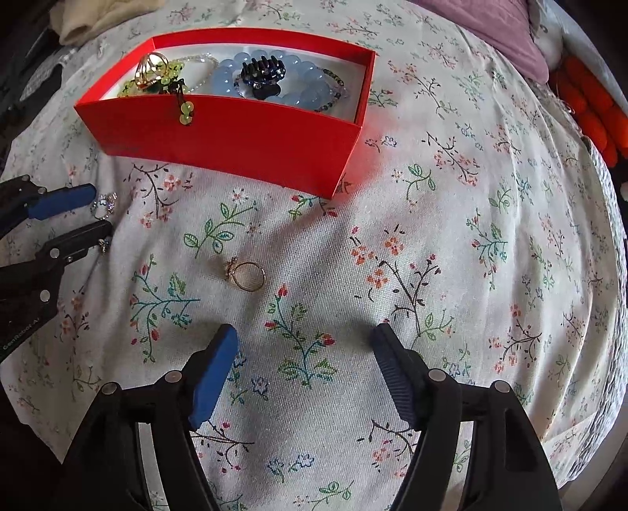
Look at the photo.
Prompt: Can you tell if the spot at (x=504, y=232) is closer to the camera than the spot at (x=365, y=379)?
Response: No

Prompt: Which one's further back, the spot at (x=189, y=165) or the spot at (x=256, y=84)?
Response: The spot at (x=189, y=165)

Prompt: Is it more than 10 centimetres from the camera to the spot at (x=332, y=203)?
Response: Yes

